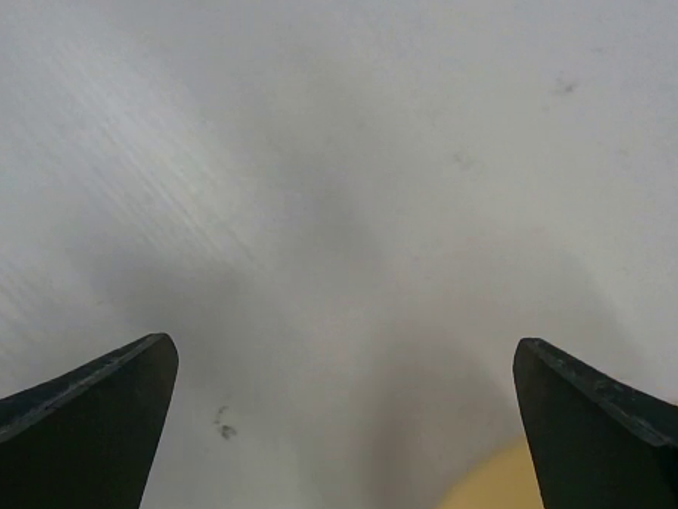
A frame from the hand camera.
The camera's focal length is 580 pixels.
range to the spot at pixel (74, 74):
24 centimeters.
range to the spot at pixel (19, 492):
8 centimeters.
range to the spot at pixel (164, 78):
25 centimeters.
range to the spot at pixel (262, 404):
28 centimeters.
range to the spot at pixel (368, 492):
30 centimeters.
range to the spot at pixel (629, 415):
9 centimeters.
